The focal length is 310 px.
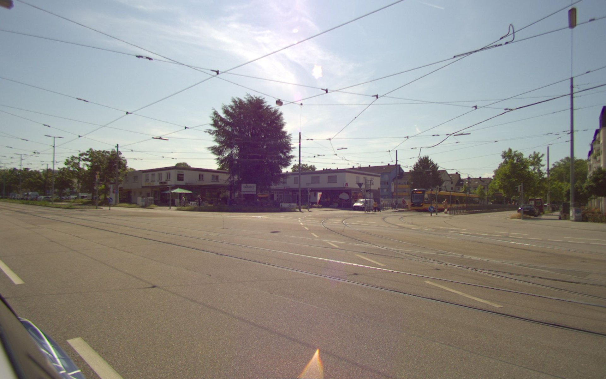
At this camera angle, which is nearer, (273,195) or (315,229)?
(315,229)

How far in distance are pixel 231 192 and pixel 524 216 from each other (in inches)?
1640

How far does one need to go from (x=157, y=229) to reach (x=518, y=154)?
121 feet

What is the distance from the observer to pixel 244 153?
48.3m

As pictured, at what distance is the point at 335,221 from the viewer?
2450 centimetres

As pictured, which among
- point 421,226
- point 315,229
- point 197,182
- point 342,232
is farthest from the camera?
point 197,182

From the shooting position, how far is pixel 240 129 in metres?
50.3

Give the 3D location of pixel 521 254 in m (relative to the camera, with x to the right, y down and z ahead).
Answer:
(6.75, 1.93, 9.51)

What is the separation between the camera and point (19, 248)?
8.79m

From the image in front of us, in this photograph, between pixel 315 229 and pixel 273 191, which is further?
pixel 273 191

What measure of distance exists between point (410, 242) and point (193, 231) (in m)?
9.61

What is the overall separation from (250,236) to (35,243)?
7028 millimetres

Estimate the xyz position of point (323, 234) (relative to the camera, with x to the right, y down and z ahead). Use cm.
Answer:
(113, 205, 1440)

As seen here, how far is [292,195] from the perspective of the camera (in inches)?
2735

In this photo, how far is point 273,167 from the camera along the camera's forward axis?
52.5 metres

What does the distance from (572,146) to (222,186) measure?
5374 cm

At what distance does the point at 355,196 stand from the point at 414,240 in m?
48.7

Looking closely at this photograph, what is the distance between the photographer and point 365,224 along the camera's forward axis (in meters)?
22.0

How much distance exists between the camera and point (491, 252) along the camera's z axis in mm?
9616

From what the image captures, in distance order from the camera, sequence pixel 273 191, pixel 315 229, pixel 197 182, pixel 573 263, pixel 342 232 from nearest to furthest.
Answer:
pixel 573 263 → pixel 342 232 → pixel 315 229 → pixel 197 182 → pixel 273 191

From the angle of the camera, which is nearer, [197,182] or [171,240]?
[171,240]

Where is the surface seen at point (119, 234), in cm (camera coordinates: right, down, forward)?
(-760, 190, 1341)

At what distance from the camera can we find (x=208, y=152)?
5164 cm
